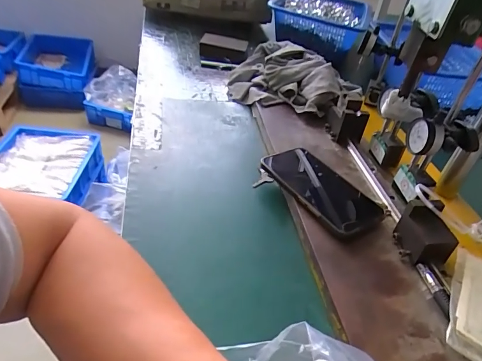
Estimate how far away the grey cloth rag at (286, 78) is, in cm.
66.1
